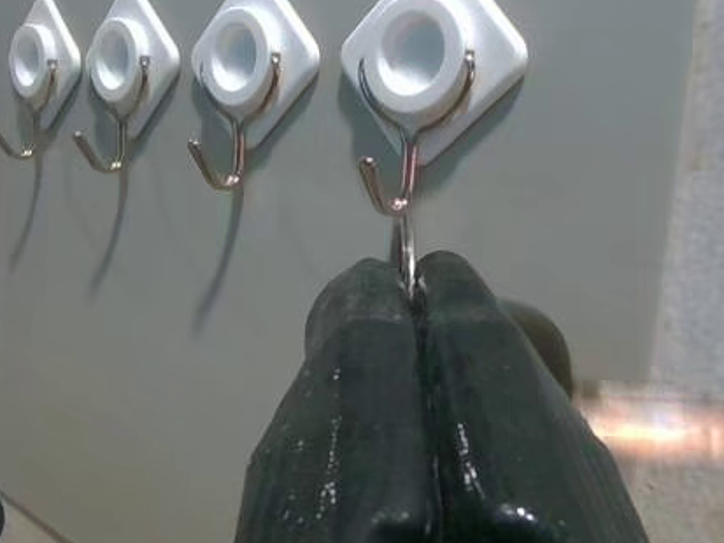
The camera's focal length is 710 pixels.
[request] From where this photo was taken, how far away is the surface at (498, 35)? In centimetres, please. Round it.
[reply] The camera sees the surface at (498, 35) at a depth of 16 cm.
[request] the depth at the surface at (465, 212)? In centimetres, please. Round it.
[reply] The estimated depth of the surface at (465, 212) from the camera is 17 cm.
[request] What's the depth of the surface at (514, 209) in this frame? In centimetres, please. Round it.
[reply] From where the picture was taken, the surface at (514, 209) is about 16 cm away.
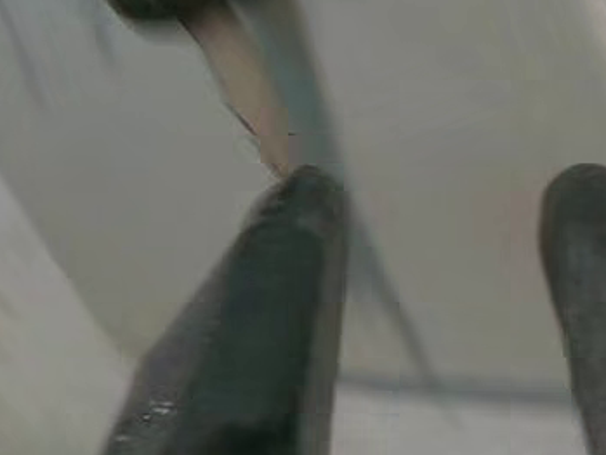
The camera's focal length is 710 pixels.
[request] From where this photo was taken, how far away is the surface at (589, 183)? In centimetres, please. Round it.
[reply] The camera sees the surface at (589, 183) at a depth of 10 cm.
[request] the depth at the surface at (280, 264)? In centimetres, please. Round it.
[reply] The estimated depth of the surface at (280, 264) from the camera is 7 cm.
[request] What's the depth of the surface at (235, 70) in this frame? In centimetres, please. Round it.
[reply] From where the picture was taken, the surface at (235, 70) is about 15 cm away.
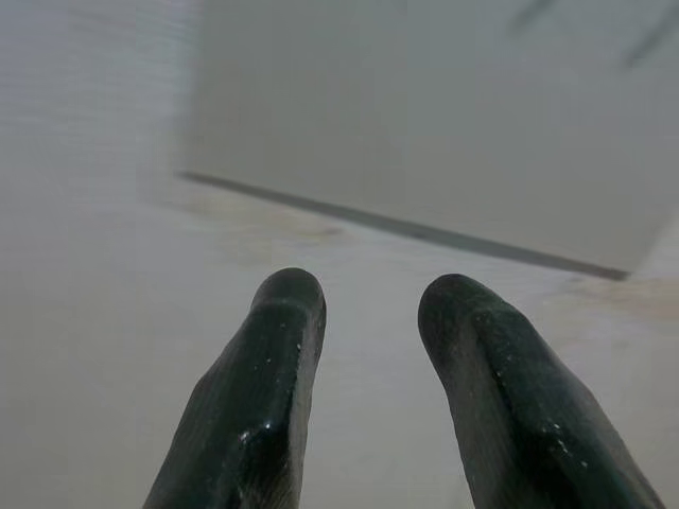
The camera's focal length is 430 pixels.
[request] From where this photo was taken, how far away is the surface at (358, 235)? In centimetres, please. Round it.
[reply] The camera sees the surface at (358, 235) at a depth of 28 cm.
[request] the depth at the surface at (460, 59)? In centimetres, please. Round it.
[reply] The estimated depth of the surface at (460, 59) from the camera is 24 cm.
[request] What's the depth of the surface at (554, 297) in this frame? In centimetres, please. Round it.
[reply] From where the picture was taken, the surface at (554, 297) is about 32 cm away.
